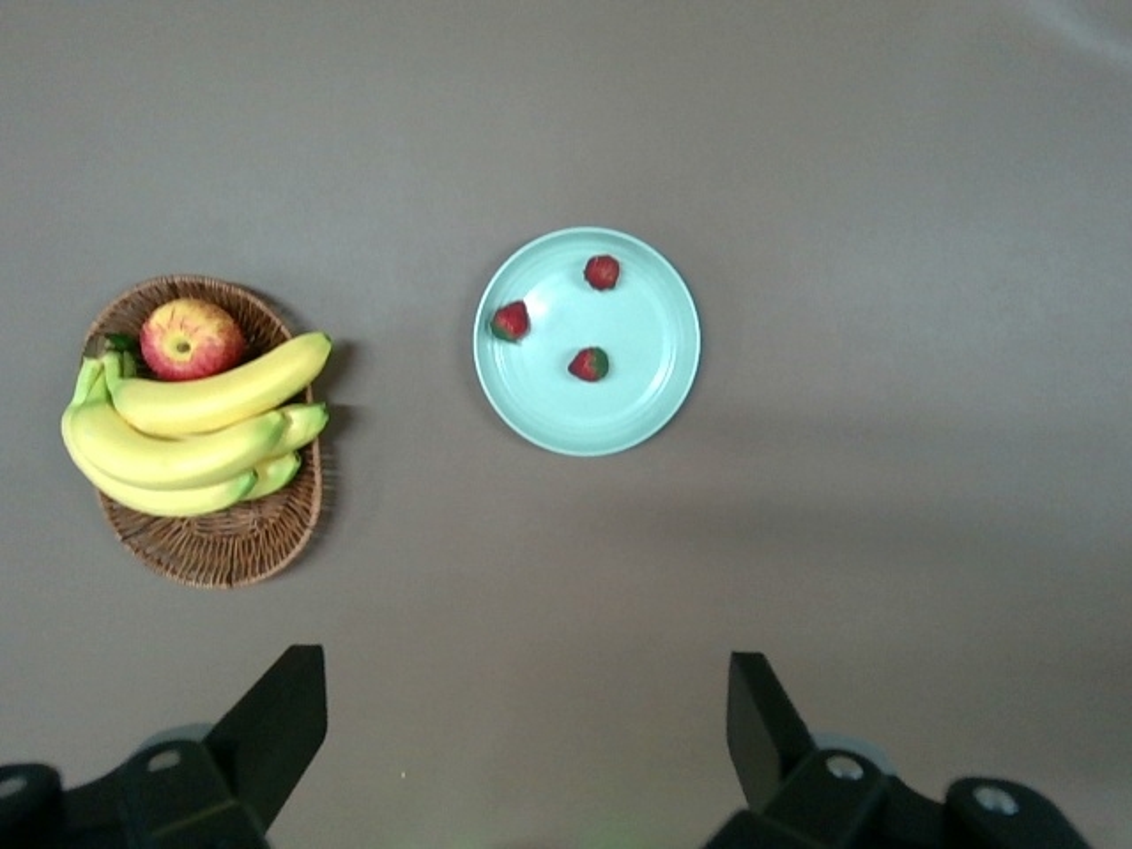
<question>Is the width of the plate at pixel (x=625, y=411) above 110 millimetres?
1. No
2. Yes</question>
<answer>2.</answer>
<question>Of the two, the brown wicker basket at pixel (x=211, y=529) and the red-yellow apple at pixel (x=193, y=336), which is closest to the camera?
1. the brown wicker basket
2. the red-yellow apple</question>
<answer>2.</answer>
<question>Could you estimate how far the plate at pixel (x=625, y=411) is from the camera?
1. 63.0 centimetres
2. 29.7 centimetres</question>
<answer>1.</answer>
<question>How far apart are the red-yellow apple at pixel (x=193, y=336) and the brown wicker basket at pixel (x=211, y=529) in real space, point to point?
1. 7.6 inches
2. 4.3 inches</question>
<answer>1.</answer>
